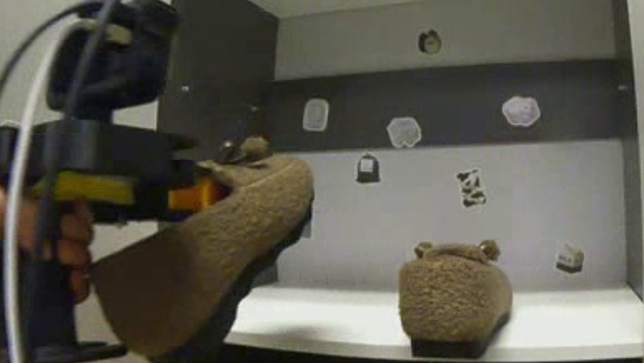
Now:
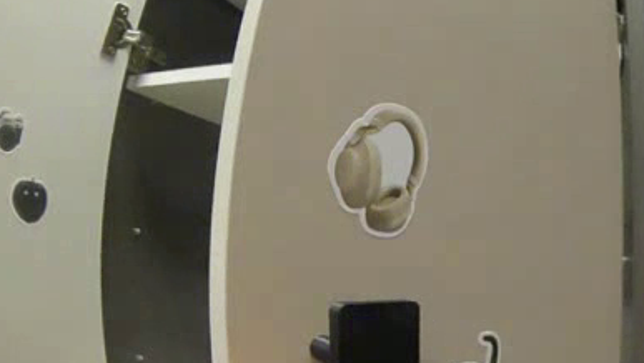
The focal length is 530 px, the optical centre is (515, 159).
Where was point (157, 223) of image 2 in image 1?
[203, 86]
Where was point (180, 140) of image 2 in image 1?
[223, 12]
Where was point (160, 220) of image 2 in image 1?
[206, 83]
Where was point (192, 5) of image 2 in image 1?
out of view
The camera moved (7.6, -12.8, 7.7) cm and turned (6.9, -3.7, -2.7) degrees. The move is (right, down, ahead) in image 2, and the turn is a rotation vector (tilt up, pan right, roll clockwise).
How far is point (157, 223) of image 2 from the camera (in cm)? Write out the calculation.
Same point in image 1: (203, 86)
Lens distortion: too large to triangulate
Depth by eye: about 49.4 cm
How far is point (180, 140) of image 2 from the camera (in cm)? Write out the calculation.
Same point in image 1: (223, 12)
Lens distortion: too large to triangulate
Depth by eye: about 53.7 cm
